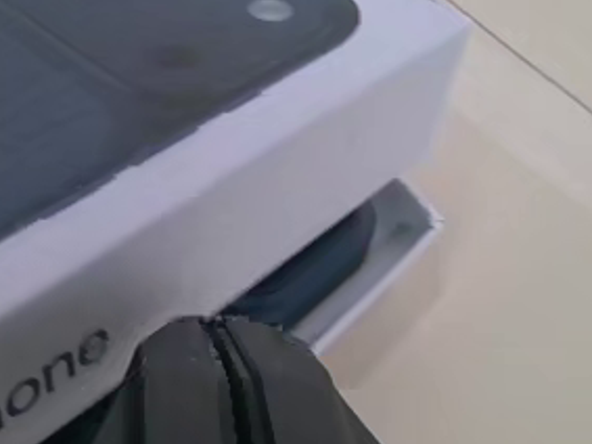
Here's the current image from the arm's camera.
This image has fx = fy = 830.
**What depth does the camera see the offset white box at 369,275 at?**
5.9 in.

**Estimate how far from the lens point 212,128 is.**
4.2 in.

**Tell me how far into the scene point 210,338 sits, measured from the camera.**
3.5 in.

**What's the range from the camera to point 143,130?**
4.1 in.

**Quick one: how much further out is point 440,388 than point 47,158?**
2.5 in.

